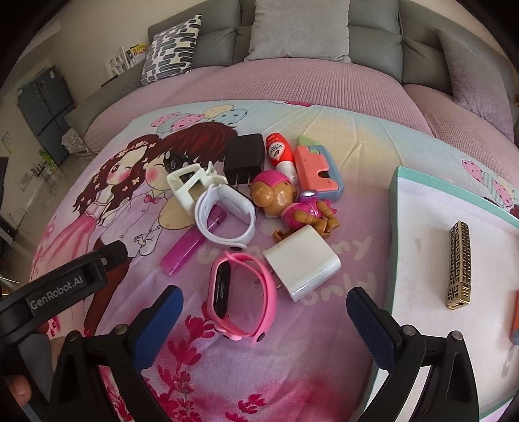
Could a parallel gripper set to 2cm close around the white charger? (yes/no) No
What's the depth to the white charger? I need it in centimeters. 13.3cm
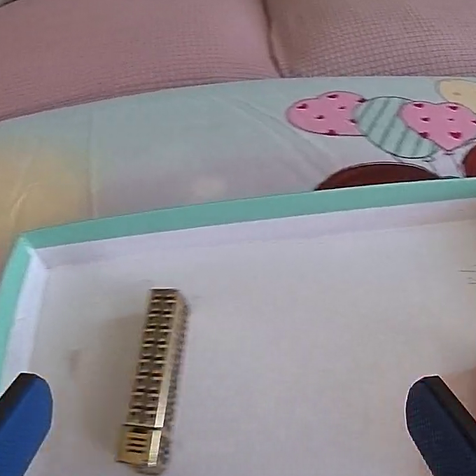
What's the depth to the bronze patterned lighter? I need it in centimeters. 15.4cm
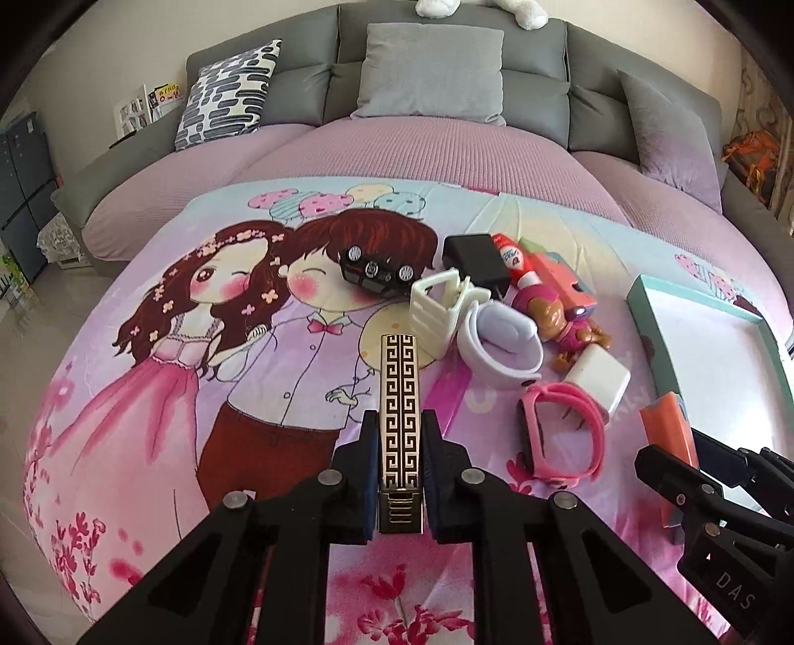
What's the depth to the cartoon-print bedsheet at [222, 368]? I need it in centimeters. 19.4cm
